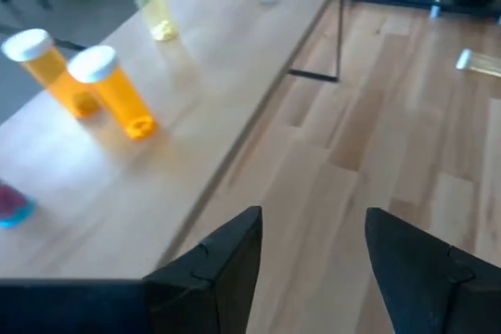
Operator: How distant is the bottle at column 29, row 49 from the gripper fingertips, in cm?
Robot: 21.7
Operator: What forward distance along the gripper's axis separates the fingertips from the white cap at column 93, row 64, in cm?
Robot: 8.4
Operator: Tell me the sideways distance I'd have to cover to line up with the white cap at column 93, row 64. Give it in cm. Positive means right.
Robot: -12.5
